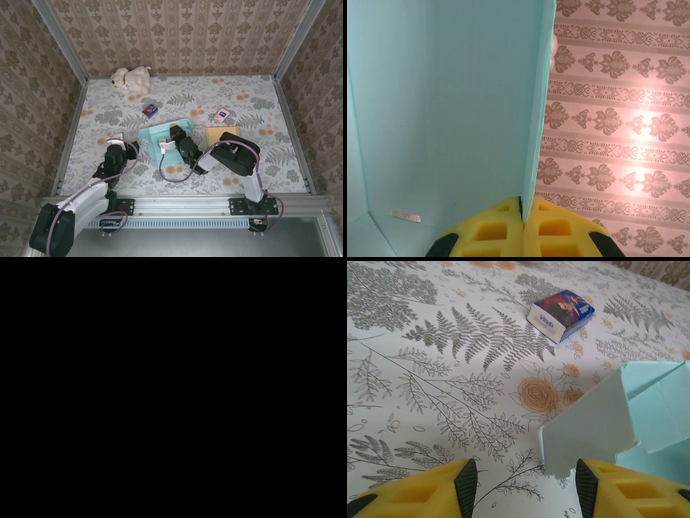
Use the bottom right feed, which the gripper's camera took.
Taking the spot at pixel (485, 489) as the closer one, how much farther is the small blue card box at pixel (561, 314)? Answer in a sentence. -> Seen from the camera, the small blue card box at pixel (561, 314) lies further off than the spot at pixel (485, 489) by about 99 mm.
Let me know the depth of the spot at pixel (574, 377). Answer in a sentence. -> Along the camera's viewing axis, the spot at pixel (574, 377) is 239 mm out.
Is the spot at pixel (398, 415) further back in the scene than the spot at pixel (447, 345)? -> no
What distance separates the small blue card box at pixel (561, 314) from the spot at pixel (485, 489)? Answer in a sentence. -> Between the small blue card box at pixel (561, 314) and the spot at pixel (485, 489), the distance is 199 mm.
Out of the spot at pixel (467, 355) and the spot at pixel (576, 287), which is closer in? Answer in a sentence. -> When the spot at pixel (467, 355) and the spot at pixel (576, 287) are compared by distance to the camera, the closer is the spot at pixel (467, 355).
Estimate how far from the lens the spot at pixel (369, 268) is. Answer in a sentence. -> The spot at pixel (369, 268) sits 245 mm from the camera.
